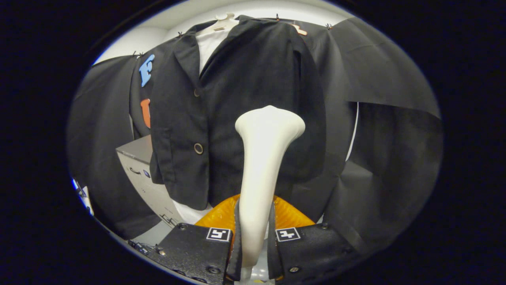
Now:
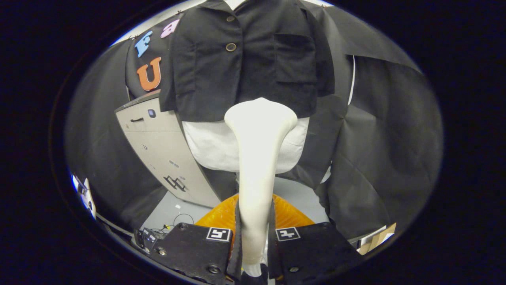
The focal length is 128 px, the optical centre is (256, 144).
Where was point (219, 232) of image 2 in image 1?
on the gripper
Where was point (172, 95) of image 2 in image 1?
[159, 169]
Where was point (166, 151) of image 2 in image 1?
[161, 200]
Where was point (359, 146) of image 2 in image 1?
[350, 204]
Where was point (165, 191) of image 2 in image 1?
[159, 219]
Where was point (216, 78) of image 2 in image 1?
[190, 173]
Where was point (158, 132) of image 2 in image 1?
[153, 186]
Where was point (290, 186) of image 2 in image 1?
hidden
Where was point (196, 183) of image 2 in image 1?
hidden
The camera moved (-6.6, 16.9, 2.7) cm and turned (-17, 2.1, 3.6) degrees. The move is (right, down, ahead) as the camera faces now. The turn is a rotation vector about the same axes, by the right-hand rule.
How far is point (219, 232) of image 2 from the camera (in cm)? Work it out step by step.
In image 1: it moves with the camera, so can't triangulate
Depth ≈ 6.3 cm
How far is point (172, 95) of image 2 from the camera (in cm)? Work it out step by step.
In image 1: (159, 169)
Lens distortion: too large to triangulate
Depth ≈ 26.9 cm
